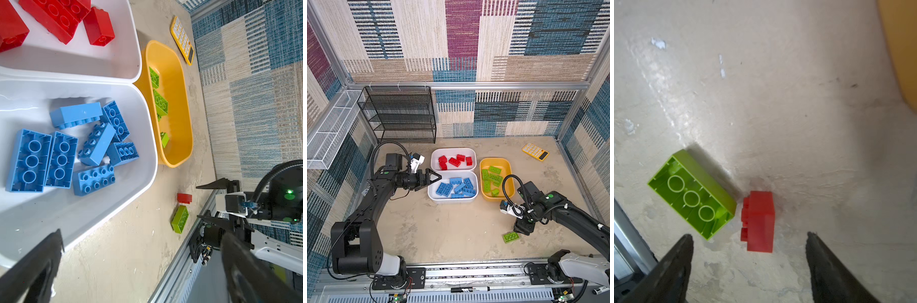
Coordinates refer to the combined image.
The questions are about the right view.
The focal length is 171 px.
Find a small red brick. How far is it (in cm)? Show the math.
Position in the image: (759, 221)
Edges: (742, 220), (774, 222)
Apparent span = sqrt((774 - 742)^2 + (222 - 220)^2) = 32 px
True span ≈ 2.4 cm
Distance = focal length * true span / apparent span = 171 * 2.4 / 32 = 12.8 cm
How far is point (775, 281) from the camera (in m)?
0.171
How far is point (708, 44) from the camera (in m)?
0.128
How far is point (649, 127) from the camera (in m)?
0.144
